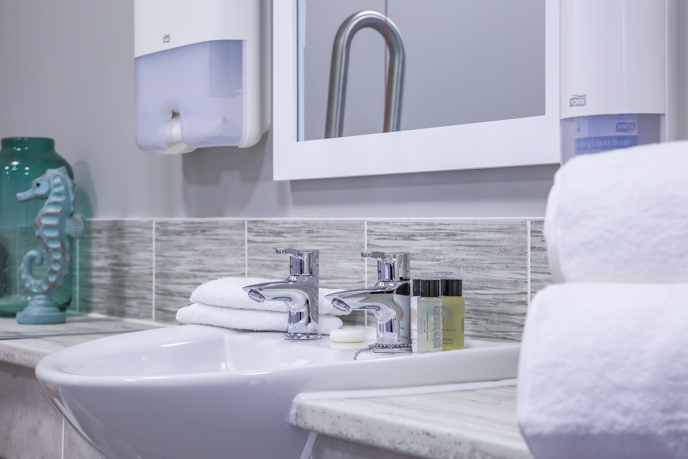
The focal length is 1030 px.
Q: The toiletry bottle with black cap at column 453, row 314 — real length?
A: 2.8 inches
Q: i need the depth for the clear liquid toiletry bottle at column 426, row 316
A: 39.8 inches
Q: How wide is the clear liquid toiletry bottle at column 426, row 316, for grasping purposes?
A: 1.2 inches
Q: Camera distance of the toiletry bottle with black cap at column 453, row 314?
A: 40.3 inches
